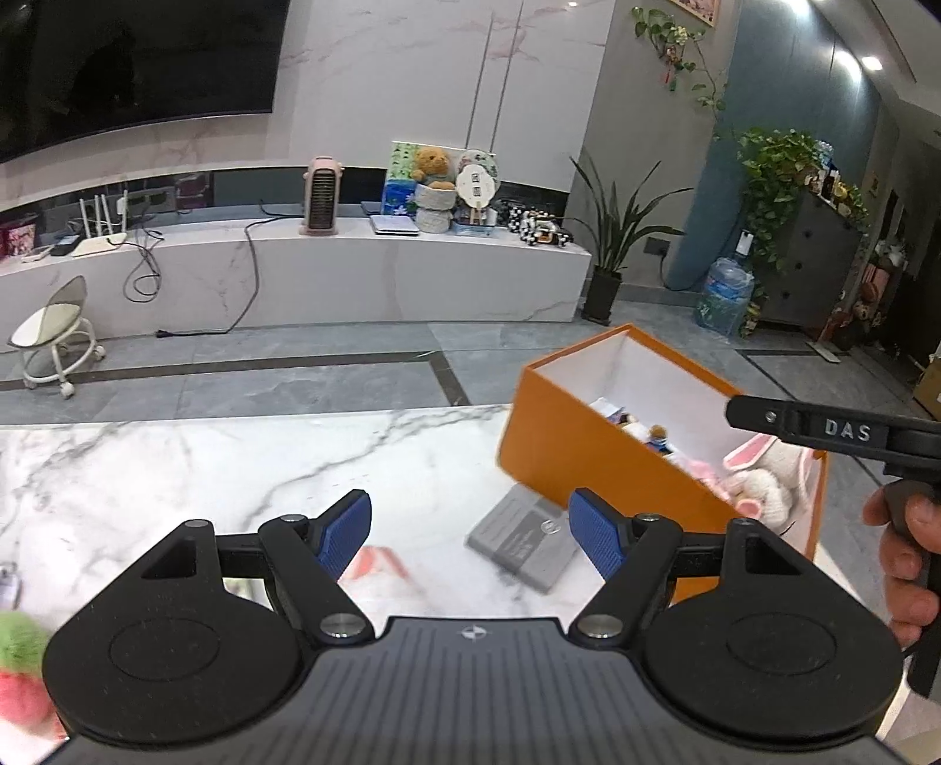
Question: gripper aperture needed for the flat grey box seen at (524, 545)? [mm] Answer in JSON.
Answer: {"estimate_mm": 83}

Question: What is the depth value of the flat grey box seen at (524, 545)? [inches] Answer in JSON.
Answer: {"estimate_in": 13.7}

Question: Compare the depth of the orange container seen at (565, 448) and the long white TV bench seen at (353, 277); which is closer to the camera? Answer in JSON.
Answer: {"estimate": "orange container"}

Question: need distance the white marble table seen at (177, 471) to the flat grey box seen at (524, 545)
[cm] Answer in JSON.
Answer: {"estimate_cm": 33.0}

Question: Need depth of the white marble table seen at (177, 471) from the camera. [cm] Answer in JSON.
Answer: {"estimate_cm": 34.6}

